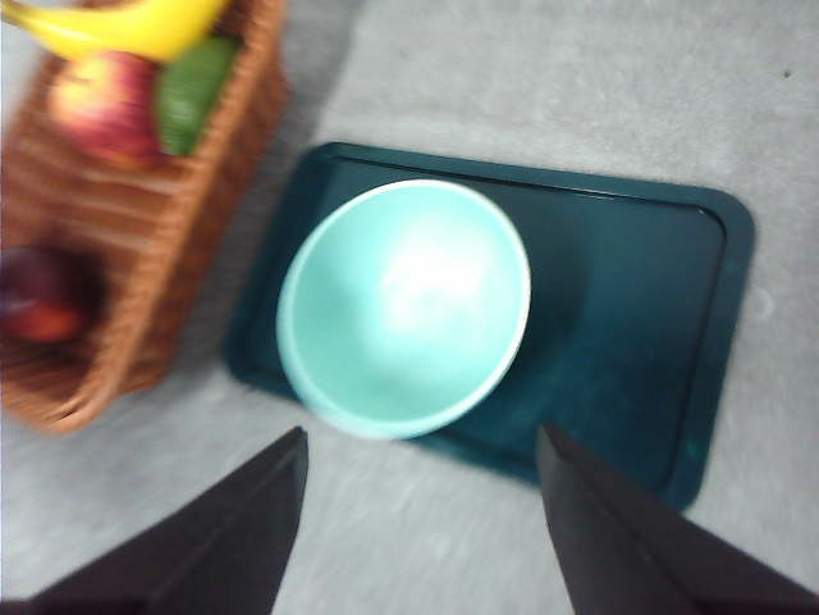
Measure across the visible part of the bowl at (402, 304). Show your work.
True size: about 12.4 cm
Edge pixels: (403, 182), (403, 438)
Size in pixels = 438 - 182 = 256 px
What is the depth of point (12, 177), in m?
0.400
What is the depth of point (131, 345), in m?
0.306
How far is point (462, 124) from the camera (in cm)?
35.1
